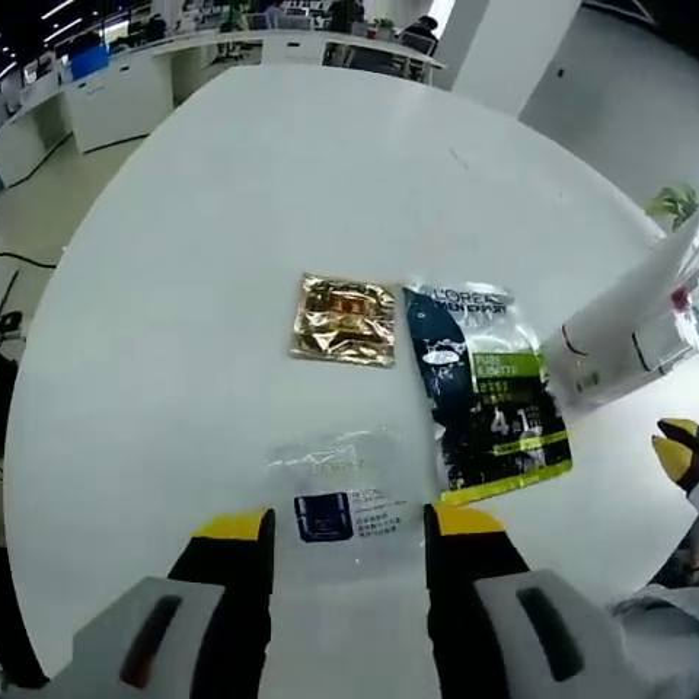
Query: How wide does the hand have to open to take the gold sachet near column 342, row 318? (Unit: mm)
Result: 63
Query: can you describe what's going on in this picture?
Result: a gripper with yellow-tipped fingers is reaching over a white table with a few packets on it: a shiny gold one, a black and green l'oreal men expert one, and a clear one with a dark blue print. there's a white cylindrical item in clear plastic on the right, along with part of what looks like another gripper. desks and chairs are visible in the background.
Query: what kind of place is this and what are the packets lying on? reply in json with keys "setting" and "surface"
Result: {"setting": "office", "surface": "white table"}
